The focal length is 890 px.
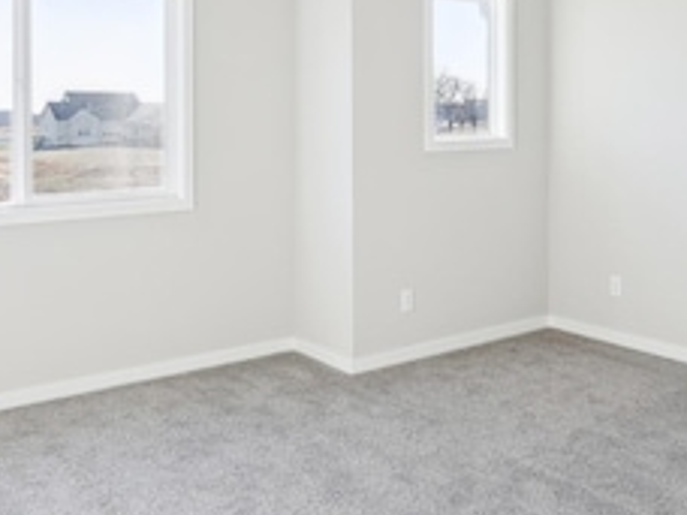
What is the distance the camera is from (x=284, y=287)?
210 inches

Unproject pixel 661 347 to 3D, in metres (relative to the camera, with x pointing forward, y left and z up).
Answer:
(5.03, -1.82, -0.50)

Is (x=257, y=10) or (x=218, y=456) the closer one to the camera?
(x=218, y=456)

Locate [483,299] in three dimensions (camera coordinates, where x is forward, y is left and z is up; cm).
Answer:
(541, -86, -24)

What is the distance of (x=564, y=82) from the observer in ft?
17.7

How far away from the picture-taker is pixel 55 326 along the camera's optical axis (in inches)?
181

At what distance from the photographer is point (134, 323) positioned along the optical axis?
15.9 feet

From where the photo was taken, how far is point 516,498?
3.32 metres

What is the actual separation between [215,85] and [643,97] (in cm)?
241

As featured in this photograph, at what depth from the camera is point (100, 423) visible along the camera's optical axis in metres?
4.27

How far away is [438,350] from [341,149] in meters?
1.30

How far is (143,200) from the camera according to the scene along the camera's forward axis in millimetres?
4803

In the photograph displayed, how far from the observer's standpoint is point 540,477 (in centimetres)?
350

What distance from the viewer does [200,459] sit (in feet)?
12.5

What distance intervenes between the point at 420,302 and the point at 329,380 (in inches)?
28.0

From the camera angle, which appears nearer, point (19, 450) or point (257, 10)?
point (19, 450)

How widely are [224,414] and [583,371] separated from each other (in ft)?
6.12

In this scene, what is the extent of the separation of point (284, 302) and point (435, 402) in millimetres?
1290

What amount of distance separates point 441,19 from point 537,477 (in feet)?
9.12

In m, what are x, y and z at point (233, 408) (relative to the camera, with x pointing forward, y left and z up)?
(4.41, 0.49, -0.67)
